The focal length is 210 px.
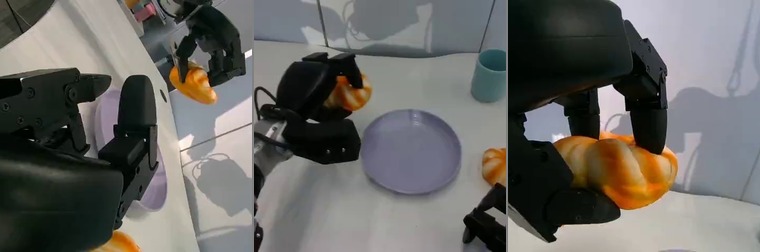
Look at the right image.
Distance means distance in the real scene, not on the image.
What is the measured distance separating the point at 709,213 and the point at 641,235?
0.519ft

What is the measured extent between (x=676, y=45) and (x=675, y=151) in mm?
213

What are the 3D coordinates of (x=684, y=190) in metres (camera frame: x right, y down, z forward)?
(0.116, 0.147, 0.470)

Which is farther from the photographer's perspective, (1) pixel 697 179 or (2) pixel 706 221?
(1) pixel 697 179

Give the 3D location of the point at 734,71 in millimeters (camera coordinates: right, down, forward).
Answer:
(193, -105, 391)

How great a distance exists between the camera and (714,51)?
0.385 meters

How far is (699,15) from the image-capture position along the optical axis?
371 millimetres

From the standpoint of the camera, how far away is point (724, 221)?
0.367m

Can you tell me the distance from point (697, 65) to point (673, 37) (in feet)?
0.226

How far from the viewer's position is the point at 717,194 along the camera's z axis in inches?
18.36

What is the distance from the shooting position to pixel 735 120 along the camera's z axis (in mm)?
417

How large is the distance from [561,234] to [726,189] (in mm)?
360

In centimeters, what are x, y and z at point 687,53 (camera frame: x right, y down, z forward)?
(10.2, -13.7, 39.0)

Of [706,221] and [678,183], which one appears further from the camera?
[678,183]

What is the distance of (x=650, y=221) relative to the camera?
0.331 m

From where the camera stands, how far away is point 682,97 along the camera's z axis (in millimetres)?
413

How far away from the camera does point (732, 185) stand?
456mm

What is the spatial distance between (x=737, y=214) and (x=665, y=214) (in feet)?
0.502

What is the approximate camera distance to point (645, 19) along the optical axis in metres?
0.380

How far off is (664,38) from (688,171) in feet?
0.920
